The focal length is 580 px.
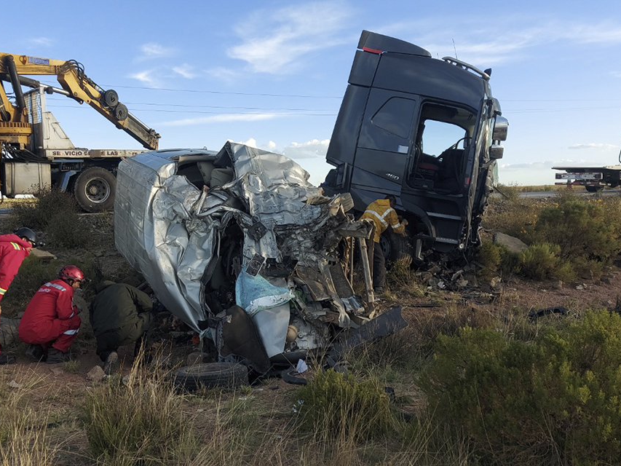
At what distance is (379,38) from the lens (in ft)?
27.6

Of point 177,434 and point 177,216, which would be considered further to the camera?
point 177,216

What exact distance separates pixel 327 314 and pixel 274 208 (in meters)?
1.16

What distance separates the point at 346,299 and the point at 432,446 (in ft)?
8.11

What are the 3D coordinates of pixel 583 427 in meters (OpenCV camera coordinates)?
(1.32, 0.95, 2.96)

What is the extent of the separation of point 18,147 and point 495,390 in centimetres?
1146

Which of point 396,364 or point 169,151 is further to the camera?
point 169,151

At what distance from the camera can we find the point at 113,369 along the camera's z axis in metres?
5.30

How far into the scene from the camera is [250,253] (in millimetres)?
5478

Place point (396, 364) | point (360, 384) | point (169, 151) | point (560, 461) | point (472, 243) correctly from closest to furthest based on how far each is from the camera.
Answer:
point (560, 461) → point (360, 384) → point (396, 364) → point (169, 151) → point (472, 243)

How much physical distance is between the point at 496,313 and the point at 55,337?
4.64 m

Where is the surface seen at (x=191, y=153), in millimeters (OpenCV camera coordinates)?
(-1445, -961, 6975)

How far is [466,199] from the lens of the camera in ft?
26.4

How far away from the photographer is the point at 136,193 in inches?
250

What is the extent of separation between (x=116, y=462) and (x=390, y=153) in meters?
6.12

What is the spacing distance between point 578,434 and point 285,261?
10.5 ft

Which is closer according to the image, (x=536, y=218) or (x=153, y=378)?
(x=153, y=378)

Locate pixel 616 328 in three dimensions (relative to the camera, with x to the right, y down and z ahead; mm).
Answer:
(1657, 522, 3335)

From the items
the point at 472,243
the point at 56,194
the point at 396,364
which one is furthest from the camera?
the point at 56,194

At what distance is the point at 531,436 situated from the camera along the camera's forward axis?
307 centimetres

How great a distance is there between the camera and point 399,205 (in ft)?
27.2

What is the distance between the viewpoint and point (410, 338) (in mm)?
5649

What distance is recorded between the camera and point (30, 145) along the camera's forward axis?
1210 cm
